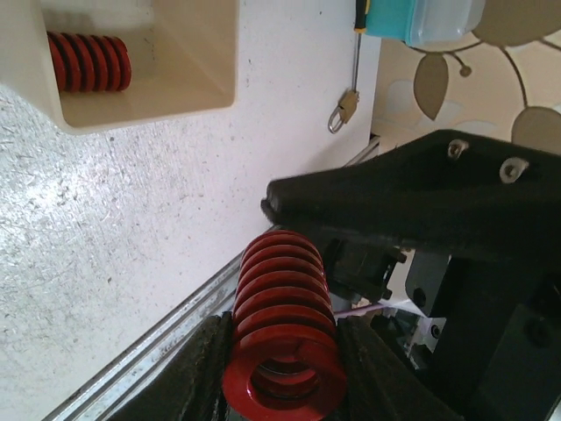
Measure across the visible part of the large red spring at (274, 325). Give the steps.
True span: about 2.6 cm
Edge pixels: (234, 325), (335, 325)
Span in the image = 335 - 234 = 101 px
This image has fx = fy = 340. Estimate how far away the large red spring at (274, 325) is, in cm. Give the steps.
Distance = focal length * true span / span in the image = 340 * 2.6 / 101 = 8.8 cm
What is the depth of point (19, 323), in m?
0.22
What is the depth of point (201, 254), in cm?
35.2
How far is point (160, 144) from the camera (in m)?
0.27
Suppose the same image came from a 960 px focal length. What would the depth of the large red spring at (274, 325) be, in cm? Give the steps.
Distance = focal length * true span / span in the image = 960 * 2.6 / 101 = 24.7 cm
